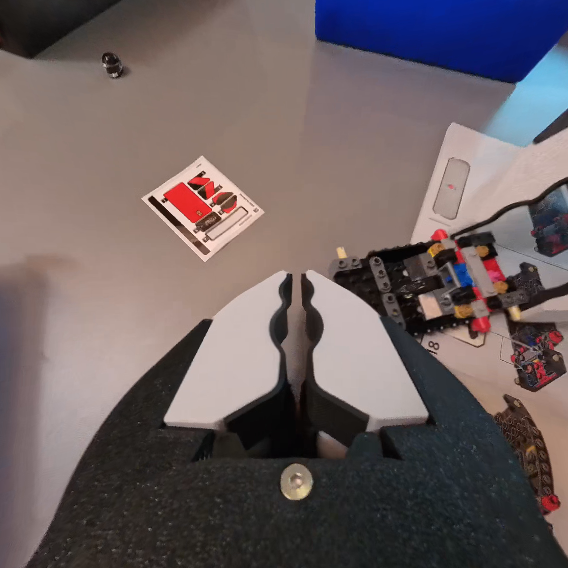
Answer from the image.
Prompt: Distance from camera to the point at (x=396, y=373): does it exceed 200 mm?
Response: No

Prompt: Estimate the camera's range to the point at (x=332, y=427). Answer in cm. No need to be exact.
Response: 7 cm

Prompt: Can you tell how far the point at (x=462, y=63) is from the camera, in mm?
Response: 235 mm

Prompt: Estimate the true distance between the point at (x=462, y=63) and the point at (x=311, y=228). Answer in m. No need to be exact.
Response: 0.21 m

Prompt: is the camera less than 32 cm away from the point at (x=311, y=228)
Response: Yes

